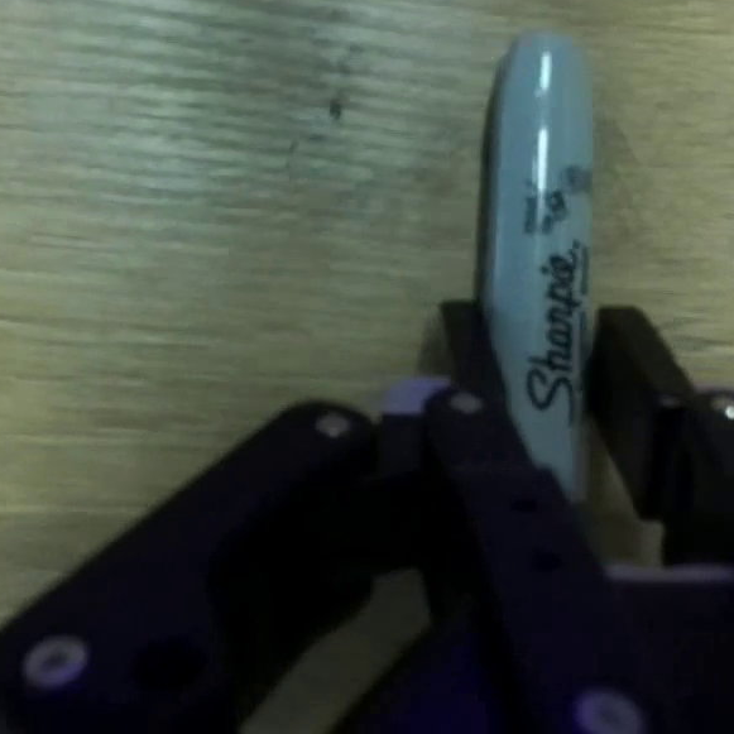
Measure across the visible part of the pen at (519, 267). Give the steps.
True size ≈ 2.0 cm
Edge pixels: (479, 267), (589, 268)
Size in pixels = √((589 - 479)² + (268 - 267)²) = 110 px
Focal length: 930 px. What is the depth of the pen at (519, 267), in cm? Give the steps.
Depth = focal length · true size / size in pixels = 930 · 2.0 / 110 = 16.9 cm
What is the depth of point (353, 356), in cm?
18.8
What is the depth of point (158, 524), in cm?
9.9
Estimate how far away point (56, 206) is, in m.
0.185
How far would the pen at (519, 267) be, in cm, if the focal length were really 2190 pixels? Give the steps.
Depth = focal length · true size / size in pixels = 2190 · 2.0 / 110 = 39.8 cm
